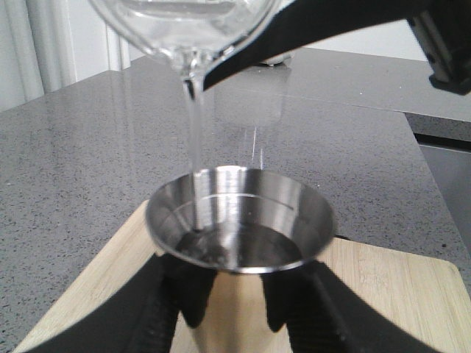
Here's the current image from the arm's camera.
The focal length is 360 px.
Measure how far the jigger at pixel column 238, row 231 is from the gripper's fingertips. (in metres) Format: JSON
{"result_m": 0.013}
